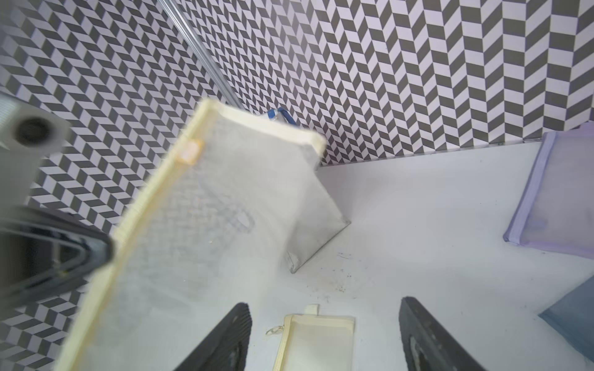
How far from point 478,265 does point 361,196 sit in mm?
249

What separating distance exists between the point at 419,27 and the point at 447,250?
343 mm

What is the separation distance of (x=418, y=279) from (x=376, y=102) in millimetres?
358

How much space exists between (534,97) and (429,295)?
0.333 metres

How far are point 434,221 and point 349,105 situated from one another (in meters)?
0.324

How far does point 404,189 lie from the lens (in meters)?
0.432

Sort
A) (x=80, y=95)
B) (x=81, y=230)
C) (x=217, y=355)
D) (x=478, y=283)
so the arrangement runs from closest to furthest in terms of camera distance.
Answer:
(x=217, y=355), (x=81, y=230), (x=478, y=283), (x=80, y=95)

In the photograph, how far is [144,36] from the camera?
587mm

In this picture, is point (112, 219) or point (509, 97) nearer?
point (509, 97)

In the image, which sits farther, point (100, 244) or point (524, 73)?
point (524, 73)

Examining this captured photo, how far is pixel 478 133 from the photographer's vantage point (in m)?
0.395

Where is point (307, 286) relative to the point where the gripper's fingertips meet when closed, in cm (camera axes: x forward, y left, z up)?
(27.2, 1.0, -10.2)

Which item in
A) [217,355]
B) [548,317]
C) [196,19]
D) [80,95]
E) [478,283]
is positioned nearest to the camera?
[217,355]

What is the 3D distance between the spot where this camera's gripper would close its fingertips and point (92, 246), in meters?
0.158

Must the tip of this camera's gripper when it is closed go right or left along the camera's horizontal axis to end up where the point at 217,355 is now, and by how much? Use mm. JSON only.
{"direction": "left", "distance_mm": 32}

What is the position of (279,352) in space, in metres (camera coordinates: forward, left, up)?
(0.302, 0.049, -0.216)

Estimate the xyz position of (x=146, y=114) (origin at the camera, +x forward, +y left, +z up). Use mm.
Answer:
(598, 480, 214)

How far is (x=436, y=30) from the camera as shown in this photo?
0.340 meters

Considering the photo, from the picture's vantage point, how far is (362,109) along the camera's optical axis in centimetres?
50.5

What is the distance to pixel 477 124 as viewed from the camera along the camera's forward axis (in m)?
0.389

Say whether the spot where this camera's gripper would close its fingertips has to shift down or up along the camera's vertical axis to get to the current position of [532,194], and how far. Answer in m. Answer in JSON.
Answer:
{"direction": "up", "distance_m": 0.052}

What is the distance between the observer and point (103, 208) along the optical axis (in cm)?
54.1

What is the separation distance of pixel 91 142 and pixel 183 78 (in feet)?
0.986

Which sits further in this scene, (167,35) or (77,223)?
(167,35)

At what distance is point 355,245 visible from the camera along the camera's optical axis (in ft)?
1.256

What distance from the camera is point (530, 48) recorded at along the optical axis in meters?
0.295

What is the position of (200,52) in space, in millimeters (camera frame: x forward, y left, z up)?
(674, 365, 430)
